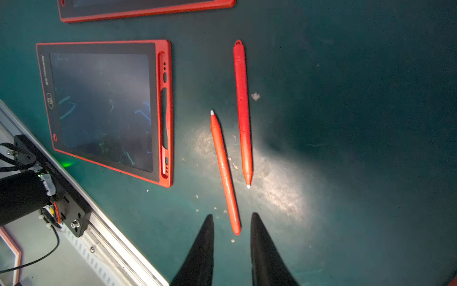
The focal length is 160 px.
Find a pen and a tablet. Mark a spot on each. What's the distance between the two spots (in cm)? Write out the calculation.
Pen: at (216, 131), depth: about 14.6 cm
Tablet: at (107, 81), depth: about 18.6 cm
Offset across the image: about 14.2 cm
Depth offset = 18.6 - 14.6 = 4.0 cm
Total distance = sqrt(offset across the image^2 + depth offset^2) = sqrt(14.2^2 + 4.0^2) = 14.8 cm
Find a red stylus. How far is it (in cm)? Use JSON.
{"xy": [238, 49], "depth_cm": 12.7}
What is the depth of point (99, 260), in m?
0.27
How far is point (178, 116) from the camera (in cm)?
16.2
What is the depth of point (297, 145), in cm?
12.8
